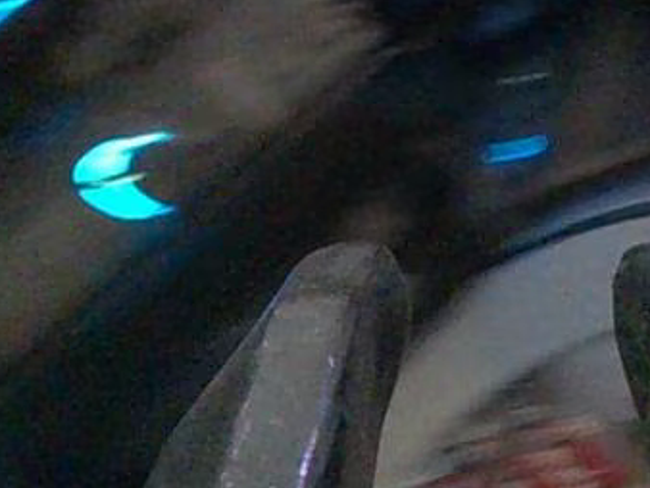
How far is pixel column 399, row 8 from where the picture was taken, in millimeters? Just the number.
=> 387
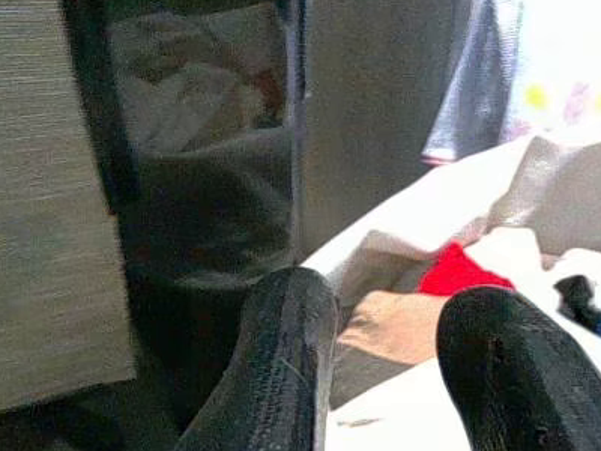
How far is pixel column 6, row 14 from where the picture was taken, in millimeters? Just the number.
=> 247
